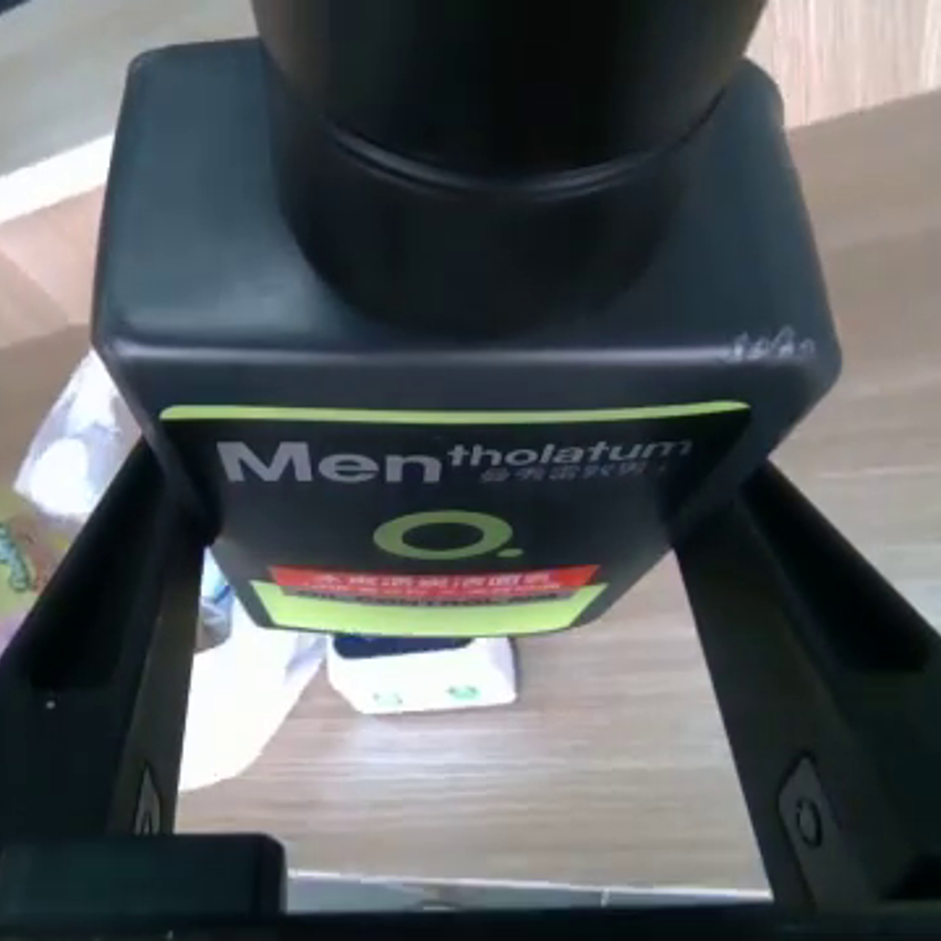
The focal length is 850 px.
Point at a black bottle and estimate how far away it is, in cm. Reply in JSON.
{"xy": [469, 341], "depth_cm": 7.1}
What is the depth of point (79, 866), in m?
0.06
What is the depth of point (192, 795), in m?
0.50
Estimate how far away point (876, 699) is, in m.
0.08
